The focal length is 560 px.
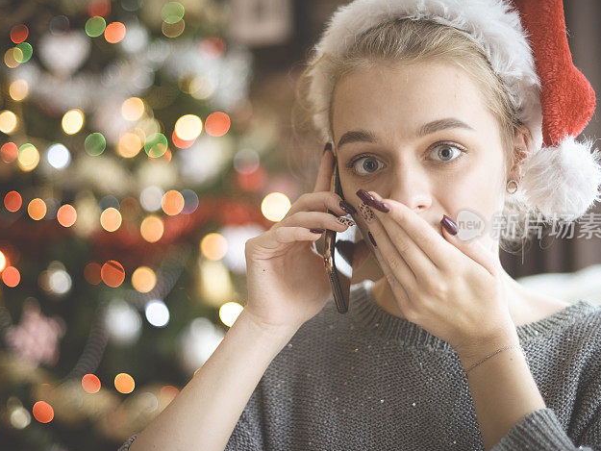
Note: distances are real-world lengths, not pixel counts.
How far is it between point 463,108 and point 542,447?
50cm

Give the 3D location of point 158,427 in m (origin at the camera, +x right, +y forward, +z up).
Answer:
(-0.23, 0.91, -0.33)

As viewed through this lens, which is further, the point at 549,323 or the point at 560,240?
the point at 560,240

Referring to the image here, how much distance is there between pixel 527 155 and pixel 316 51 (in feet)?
1.48

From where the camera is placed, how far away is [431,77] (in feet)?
2.92

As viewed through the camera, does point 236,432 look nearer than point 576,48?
Yes

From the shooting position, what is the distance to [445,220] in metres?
0.87

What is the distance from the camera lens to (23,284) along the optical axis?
2046mm

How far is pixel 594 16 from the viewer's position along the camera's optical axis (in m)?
2.12

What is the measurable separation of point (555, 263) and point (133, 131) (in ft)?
5.64

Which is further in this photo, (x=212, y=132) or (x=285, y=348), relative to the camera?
(x=212, y=132)

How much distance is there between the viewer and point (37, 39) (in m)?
2.05

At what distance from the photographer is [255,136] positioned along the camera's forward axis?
7.30 feet

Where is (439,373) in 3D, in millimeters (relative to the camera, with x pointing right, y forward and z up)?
(244, 987, -259)

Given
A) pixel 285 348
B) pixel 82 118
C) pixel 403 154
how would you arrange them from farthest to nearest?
pixel 82 118, pixel 285 348, pixel 403 154

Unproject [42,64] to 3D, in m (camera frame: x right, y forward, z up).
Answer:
(-0.95, 2.04, 0.59)

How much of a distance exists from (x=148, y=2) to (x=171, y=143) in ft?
1.74

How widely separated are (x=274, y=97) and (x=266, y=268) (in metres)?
2.39

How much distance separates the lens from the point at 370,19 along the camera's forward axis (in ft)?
3.27

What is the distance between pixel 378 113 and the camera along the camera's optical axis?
35.5 inches

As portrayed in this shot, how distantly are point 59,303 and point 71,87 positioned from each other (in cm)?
80

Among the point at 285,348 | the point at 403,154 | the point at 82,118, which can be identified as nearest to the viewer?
the point at 403,154

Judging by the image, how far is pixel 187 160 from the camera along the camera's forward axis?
206 centimetres
